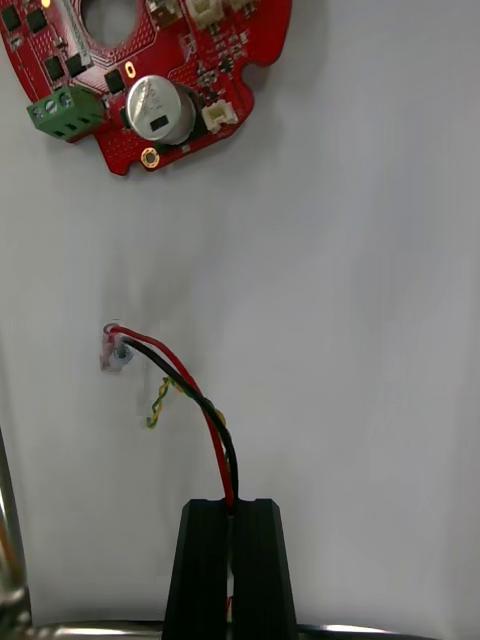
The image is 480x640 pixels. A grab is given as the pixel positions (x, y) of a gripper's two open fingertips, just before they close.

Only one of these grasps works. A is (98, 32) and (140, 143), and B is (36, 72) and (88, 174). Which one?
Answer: B

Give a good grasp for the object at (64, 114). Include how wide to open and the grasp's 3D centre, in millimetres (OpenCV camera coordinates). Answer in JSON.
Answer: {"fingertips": [[50, 64], [97, 167]], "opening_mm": 32, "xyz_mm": [-49, -63, 122]}

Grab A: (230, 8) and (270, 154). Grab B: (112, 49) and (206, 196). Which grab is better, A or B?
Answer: B

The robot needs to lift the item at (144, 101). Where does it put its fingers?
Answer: [[166, 37], [205, 175]]

